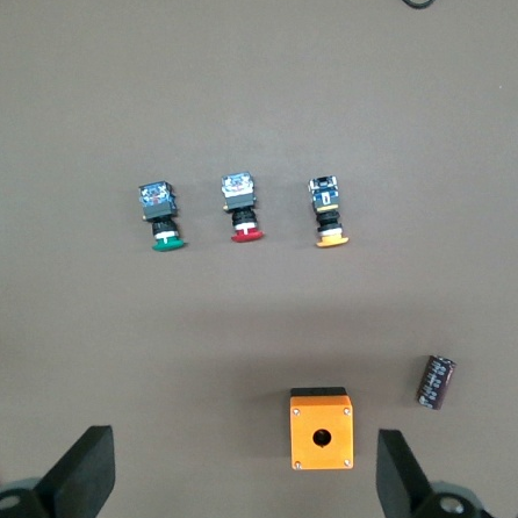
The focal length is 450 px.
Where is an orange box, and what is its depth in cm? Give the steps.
Location: (321, 411)
Opposite edges: (322, 388), (322, 468)
Size in the image = 468 − 388 = 80 px
Real size ≈ 9.4 cm
Depth = focal length × real size ÷ size in the image = 450 × 9.4 ÷ 80 = 52.9 cm
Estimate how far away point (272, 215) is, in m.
0.557
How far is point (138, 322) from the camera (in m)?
0.576
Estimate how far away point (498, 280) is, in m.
0.559
